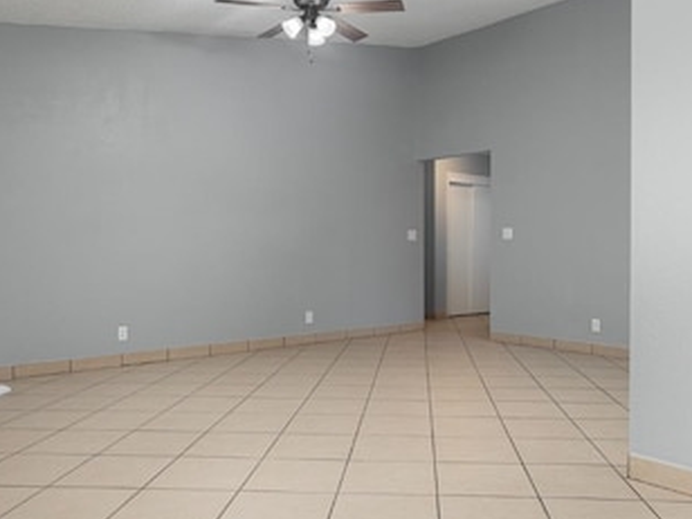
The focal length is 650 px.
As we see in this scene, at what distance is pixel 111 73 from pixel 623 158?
4.72m

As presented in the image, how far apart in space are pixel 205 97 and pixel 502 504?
196 inches

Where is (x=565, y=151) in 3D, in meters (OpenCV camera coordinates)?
(2.18, -1.06, 6.25)

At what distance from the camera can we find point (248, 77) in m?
6.61

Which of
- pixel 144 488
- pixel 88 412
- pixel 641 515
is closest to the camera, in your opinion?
pixel 641 515

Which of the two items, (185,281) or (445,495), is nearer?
(445,495)

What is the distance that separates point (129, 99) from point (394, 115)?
2.92 meters

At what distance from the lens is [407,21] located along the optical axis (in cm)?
624

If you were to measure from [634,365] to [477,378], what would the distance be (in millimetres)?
2335

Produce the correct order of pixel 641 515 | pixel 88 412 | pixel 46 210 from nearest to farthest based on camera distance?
pixel 641 515, pixel 88 412, pixel 46 210

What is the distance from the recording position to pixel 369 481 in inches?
116

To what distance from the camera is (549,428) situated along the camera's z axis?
12.3 ft

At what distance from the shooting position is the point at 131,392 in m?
4.99

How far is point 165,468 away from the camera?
325cm

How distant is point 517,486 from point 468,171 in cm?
737

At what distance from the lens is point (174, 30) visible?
6.17 m

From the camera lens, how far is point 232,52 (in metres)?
6.51

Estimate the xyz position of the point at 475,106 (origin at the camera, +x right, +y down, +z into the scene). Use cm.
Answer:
(145, -169, 708)

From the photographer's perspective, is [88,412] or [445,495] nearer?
[445,495]

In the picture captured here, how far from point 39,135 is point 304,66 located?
8.73 feet

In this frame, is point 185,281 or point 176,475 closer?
point 176,475

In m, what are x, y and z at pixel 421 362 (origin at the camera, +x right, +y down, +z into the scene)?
(0.70, 0.94, 5.86)

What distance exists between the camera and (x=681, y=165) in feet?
8.72
